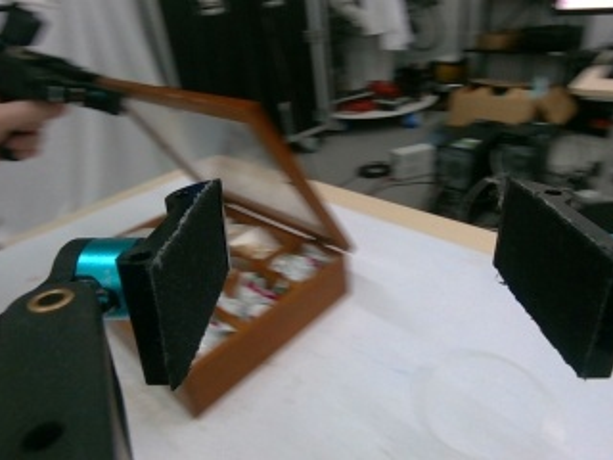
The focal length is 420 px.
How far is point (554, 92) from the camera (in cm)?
244.2
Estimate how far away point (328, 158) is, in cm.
267.5
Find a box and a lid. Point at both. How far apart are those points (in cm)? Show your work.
Box: pixel (508, 106), depth ≈ 238.4 cm
Lid: pixel (246, 158), depth ≈ 36.8 cm
Gap in the image plane ≈ 127.6 cm
Depth gap = 238.4 - 36.8 = 201.6 cm
Straight-line distance = sqrt(gap in the image plane^2 + depth gap^2) = sqrt(127.6^2 + 201.6^2) = 238.6 cm
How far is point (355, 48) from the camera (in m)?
3.109
